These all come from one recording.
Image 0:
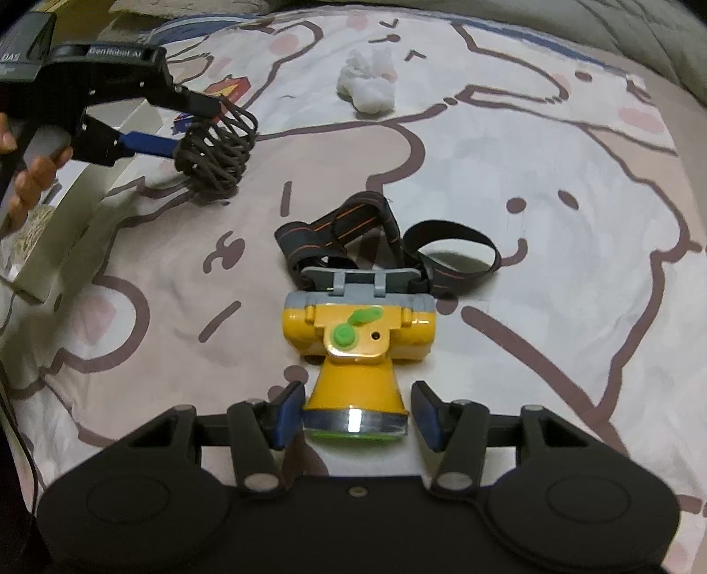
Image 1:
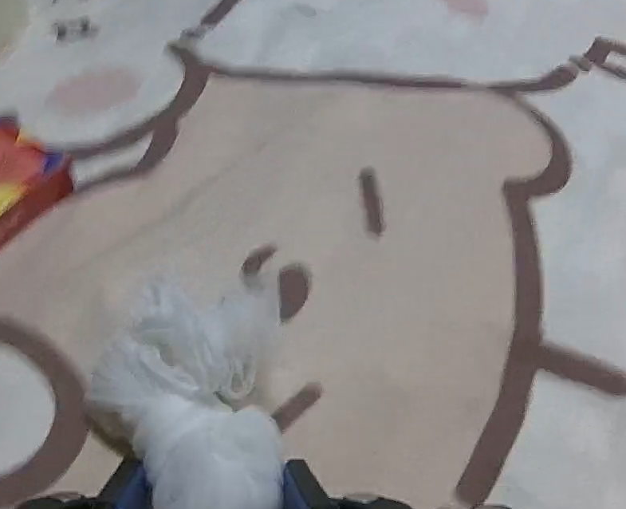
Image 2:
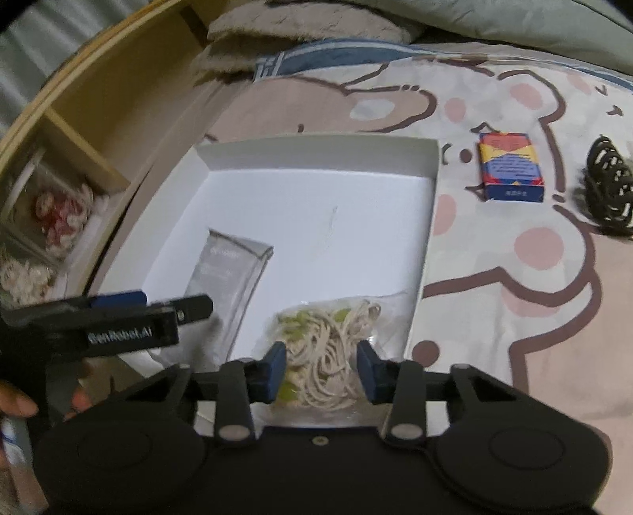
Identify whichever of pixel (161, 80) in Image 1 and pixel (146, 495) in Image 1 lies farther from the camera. pixel (161, 80) in Image 1
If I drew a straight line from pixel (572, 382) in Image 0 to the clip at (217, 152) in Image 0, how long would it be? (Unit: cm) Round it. 28 centimeters
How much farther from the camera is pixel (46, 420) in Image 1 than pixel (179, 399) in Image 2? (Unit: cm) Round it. 11 centimeters
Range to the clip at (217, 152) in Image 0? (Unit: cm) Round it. 21 centimeters
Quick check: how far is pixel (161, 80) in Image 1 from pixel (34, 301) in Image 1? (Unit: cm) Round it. 14 centimeters
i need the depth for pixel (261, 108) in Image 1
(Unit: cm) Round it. 27 centimeters
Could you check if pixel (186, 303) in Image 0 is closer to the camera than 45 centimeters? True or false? true
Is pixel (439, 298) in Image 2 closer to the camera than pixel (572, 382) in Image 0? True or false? false
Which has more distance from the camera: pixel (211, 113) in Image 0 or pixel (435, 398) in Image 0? pixel (211, 113) in Image 0
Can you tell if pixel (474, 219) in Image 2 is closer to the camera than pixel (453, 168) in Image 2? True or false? true
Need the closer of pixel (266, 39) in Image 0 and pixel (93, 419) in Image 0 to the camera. pixel (93, 419) in Image 0
